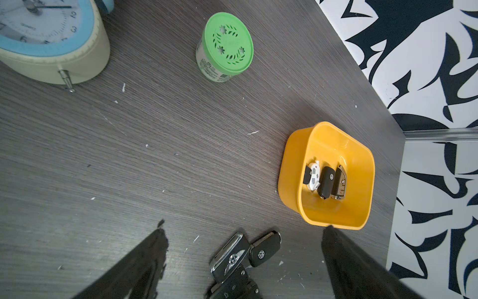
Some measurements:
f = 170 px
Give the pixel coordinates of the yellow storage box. [289, 165]
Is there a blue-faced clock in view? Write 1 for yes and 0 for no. 1
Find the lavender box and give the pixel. Not in the image
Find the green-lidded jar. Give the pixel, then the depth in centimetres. [224, 49], 20.6 cm
